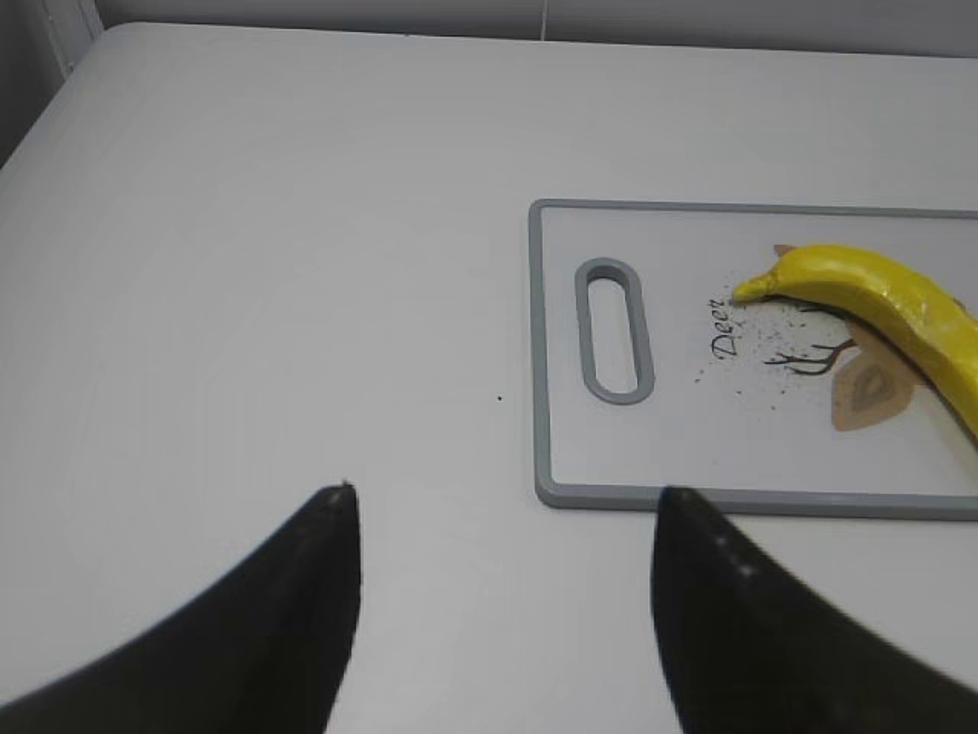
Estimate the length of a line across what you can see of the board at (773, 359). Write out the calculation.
True size ≈ 21.4 cm
Endpoints: (533, 353), (909, 363)
Size in pixels = sqrt((909 - 533)^2 + (363 - 353)^2) = 376 px
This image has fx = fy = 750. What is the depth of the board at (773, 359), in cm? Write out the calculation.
Distance = focal length * true size / size in pixels = 750 * 21.4 / 376 = 42.7 cm
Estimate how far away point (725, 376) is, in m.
0.421
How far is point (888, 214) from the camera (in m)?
0.514
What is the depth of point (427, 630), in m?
0.333
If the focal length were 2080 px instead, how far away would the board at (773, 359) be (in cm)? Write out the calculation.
Distance = focal length * true size / size in pixels = 2080 * 21.4 / 376 = 118.4 cm
